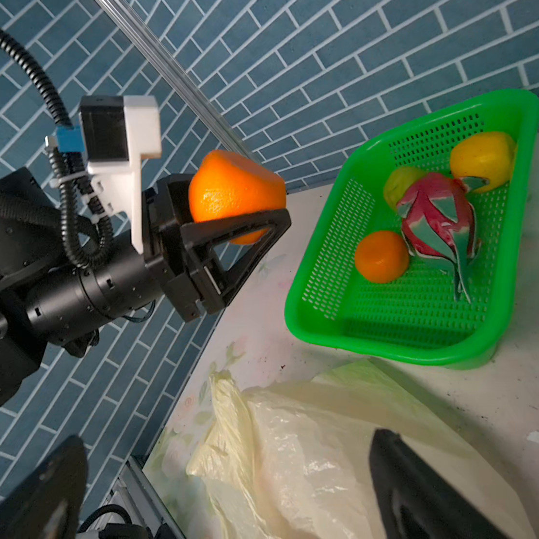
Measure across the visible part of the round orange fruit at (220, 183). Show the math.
True span ≈ 6.5 cm
Edge pixels: (189, 189), (276, 174)
Apparent span = sqrt((276 - 189)^2 + (189 - 174)^2) = 88 px
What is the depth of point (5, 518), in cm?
6.5
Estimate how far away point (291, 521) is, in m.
0.27
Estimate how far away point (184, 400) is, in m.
0.71
